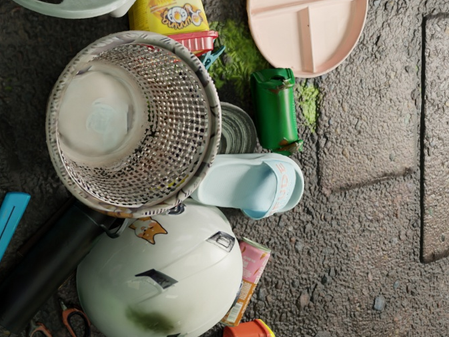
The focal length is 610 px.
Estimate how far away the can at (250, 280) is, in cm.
105.1
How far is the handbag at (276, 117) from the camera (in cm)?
96.2
